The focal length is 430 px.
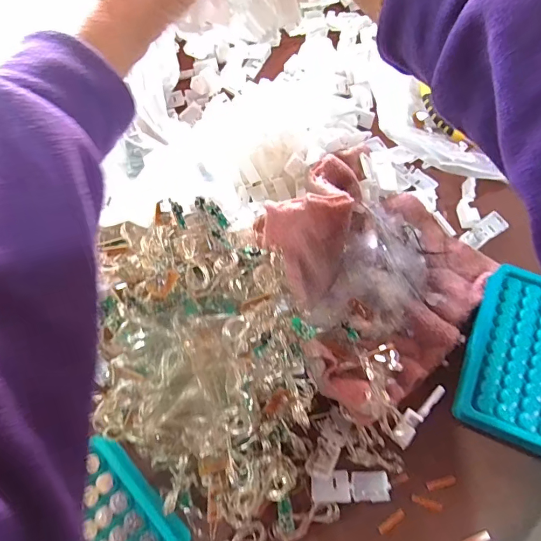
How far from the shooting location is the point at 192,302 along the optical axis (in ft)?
0.852

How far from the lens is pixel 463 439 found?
1.112ft

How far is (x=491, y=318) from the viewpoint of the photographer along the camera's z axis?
1.153 feet

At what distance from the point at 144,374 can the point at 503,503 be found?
27.9cm

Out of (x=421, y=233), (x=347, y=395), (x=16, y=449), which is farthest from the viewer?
(x=421, y=233)

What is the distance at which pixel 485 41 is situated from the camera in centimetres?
21.1

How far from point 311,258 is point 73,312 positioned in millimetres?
210

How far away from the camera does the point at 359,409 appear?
31.4 cm

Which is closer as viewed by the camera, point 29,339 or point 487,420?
point 29,339

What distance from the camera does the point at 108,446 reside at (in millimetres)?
297

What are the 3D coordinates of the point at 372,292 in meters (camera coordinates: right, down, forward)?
(0.086, 0.019, 0.367)

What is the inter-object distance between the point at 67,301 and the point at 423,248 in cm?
32.7

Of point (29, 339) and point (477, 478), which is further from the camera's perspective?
point (477, 478)

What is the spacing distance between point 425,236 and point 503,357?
12.7 cm

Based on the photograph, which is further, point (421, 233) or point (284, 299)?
point (421, 233)

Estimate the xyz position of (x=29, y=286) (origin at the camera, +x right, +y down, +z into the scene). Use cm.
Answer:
(-8.4, 0.6, 15.1)

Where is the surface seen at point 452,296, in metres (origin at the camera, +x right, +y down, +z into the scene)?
(0.160, 0.023, 0.381)

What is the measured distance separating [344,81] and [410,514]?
432 mm

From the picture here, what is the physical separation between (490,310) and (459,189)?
0.142 m

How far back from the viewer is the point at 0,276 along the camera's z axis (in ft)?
0.471

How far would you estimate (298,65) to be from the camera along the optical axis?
0.518m

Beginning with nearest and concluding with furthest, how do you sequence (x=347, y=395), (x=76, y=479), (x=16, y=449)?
(x=16, y=449), (x=76, y=479), (x=347, y=395)

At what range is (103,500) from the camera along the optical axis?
0.283 metres
